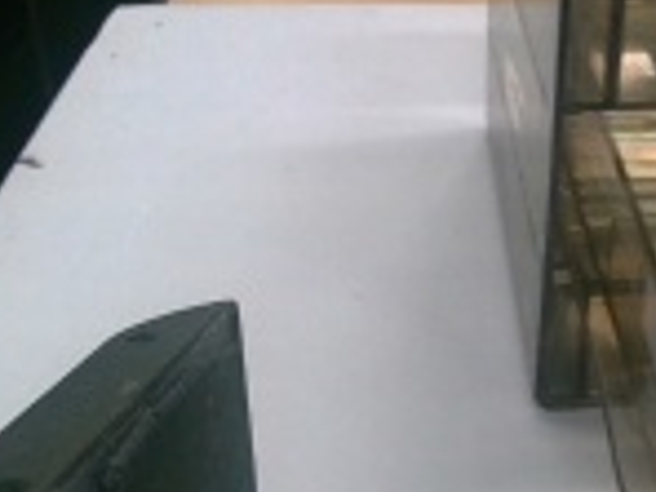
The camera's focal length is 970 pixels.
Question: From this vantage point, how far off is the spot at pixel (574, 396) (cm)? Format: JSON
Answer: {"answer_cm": 20.0}

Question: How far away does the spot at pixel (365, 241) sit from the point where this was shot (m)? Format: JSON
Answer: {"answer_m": 0.265}

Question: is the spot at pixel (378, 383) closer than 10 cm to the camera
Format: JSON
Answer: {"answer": false}

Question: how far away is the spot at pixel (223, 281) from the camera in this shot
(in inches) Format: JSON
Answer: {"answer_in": 10.0}

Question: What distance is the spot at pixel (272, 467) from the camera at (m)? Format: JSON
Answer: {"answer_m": 0.199}

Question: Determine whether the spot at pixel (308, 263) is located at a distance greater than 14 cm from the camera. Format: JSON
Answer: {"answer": true}

